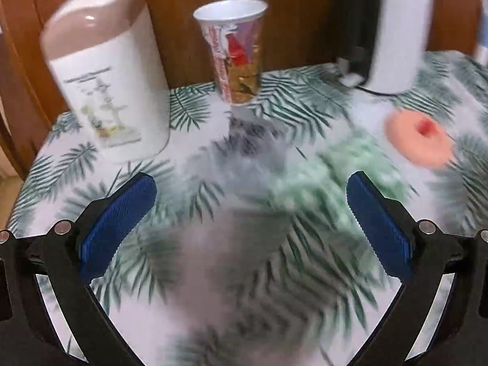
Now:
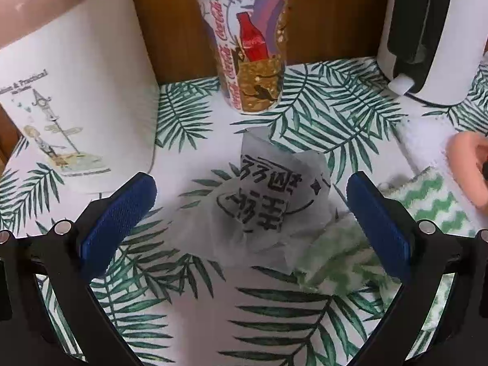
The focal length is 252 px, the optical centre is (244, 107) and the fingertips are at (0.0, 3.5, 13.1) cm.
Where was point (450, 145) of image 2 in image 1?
[389, 121]
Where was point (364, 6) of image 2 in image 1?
[324, 22]
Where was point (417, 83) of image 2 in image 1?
[364, 78]
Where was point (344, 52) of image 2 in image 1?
[310, 59]
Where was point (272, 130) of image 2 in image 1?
[253, 114]
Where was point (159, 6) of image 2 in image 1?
[170, 28]
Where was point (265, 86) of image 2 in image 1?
[247, 83]
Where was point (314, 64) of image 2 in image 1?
[286, 70]
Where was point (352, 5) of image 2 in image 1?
[313, 22]
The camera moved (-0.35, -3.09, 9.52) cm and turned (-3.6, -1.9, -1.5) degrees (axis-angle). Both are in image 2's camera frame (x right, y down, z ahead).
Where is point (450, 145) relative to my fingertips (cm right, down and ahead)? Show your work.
Match in image 1: (389, 121)
Lens distortion: too large to triangulate
Depth by eye ≈ 16.8 cm
Right of the camera ≈ 18.5 cm
Down from the camera ≈ 3.4 cm
Offset = (right, down, depth) - fingertips = (18.5, 3.4, 16.8) - (0.0, 3.5, 13.1) = (18.5, -0.1, 3.7) cm
Would the fingertips close on that exact spot? no
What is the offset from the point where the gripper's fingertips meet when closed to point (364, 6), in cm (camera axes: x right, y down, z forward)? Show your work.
Match in image 1: (324, 22)
Lens distortion: too large to triangulate
Depth by eye ≈ 27.3 cm
Right of the camera ≈ 15.2 cm
Down from the camera ≈ -12.6 cm
Offset = (right, down, depth) - fingertips = (15.2, -12.6, 27.3) - (0.0, 3.5, 13.1) = (15.2, -16.1, 14.2) cm
Would the fingertips close on that exact spot? no
